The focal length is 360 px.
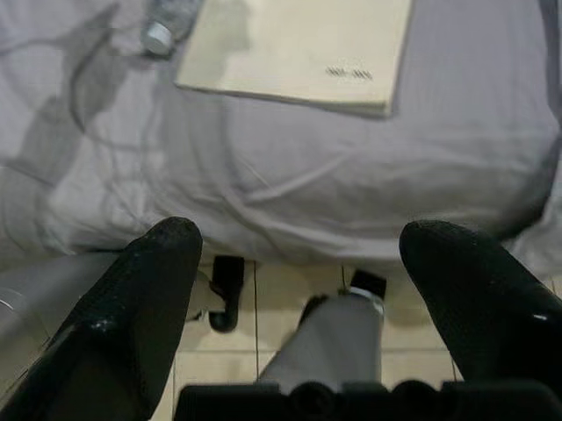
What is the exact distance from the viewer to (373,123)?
273 millimetres

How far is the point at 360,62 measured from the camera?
274mm

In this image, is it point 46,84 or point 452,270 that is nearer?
point 452,270

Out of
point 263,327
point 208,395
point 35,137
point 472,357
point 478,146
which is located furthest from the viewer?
point 263,327

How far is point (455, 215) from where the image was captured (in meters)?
0.300

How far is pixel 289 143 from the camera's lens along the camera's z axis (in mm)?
285

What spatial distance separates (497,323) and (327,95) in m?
0.236

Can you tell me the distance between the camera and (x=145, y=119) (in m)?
0.308

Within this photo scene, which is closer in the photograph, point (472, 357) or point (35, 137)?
point (472, 357)

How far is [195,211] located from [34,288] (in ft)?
0.520

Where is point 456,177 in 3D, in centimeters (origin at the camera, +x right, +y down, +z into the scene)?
(13.2, -2.2, 26.9)

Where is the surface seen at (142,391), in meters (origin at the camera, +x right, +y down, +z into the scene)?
(-0.026, 0.035, 0.068)

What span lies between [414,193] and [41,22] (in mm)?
384

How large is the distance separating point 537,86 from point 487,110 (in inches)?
1.35

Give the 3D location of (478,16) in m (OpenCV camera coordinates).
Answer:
(0.147, -0.142, 0.266)

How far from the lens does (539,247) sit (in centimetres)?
27.7

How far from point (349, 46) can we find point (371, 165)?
9.5 centimetres

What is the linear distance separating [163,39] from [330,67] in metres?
0.152

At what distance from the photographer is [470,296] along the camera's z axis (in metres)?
0.074

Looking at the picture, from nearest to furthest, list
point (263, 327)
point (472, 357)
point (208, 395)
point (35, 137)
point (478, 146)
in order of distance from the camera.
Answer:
point (208, 395)
point (472, 357)
point (478, 146)
point (35, 137)
point (263, 327)

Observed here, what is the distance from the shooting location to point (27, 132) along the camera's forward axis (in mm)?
325

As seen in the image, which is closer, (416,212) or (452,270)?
(452,270)

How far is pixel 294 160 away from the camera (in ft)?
0.935
